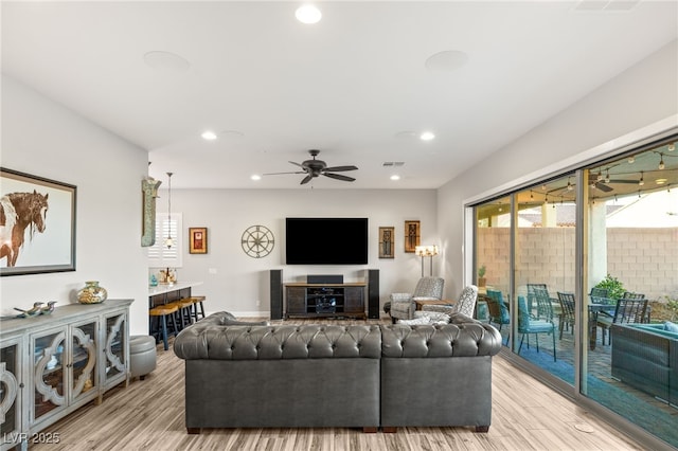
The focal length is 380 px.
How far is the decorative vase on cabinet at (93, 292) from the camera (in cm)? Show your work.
Endpoints: (76, 293), (107, 293)
Real span ≈ 29.7 cm
Apparent span = 107 - 76 = 31 px
Depth = focal length * real span / apparent span = 380 * 29.7 / 31 = 364.1 cm
